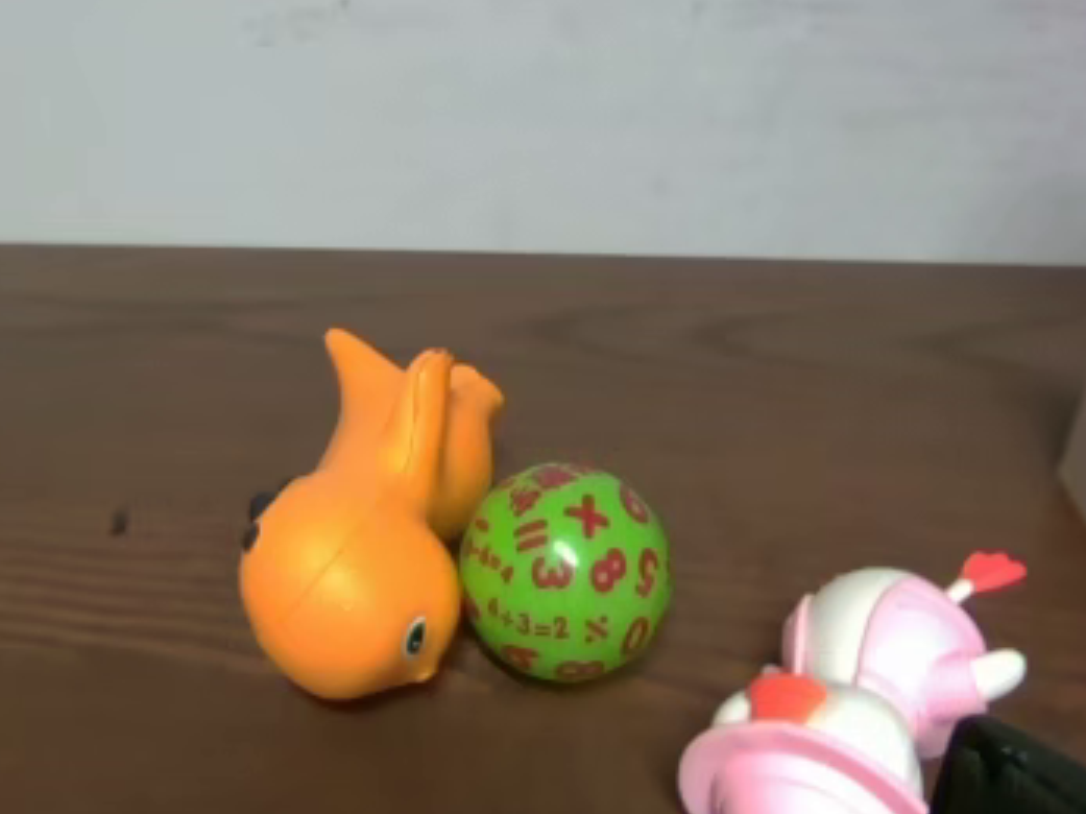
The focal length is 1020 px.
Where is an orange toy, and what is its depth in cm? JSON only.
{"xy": [345, 571], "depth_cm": 29.5}
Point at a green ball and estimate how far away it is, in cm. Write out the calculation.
Position in the image: (561, 546)
Edge pixels: (564, 464), (564, 680)
Size in the image = 680 - 464 = 216 px
Real size ~ 6.5 cm
Distance from the camera = focal length * real size / size in the image = 1020 * 6.5 / 216 = 30.7 cm
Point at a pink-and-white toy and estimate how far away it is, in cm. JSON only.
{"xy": [796, 774], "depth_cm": 24.5}
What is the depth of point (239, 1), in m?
0.582
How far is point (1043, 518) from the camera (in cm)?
39.3
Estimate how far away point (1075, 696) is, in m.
0.315
